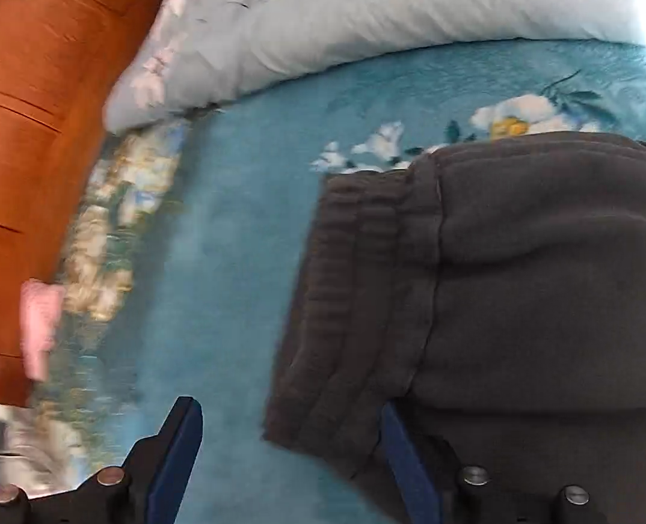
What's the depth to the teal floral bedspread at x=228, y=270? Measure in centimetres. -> 34.0 centimeters.
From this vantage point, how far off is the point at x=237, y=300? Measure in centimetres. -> 32.0 centimeters.
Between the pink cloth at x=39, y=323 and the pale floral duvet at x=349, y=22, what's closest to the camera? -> The pale floral duvet.
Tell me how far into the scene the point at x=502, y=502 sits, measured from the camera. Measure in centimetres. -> 6.0 centimeters.
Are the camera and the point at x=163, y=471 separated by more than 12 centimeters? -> Nope.
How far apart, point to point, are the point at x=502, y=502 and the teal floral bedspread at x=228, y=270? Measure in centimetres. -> 31.1 centimeters.
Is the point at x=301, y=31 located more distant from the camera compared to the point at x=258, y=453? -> Yep.
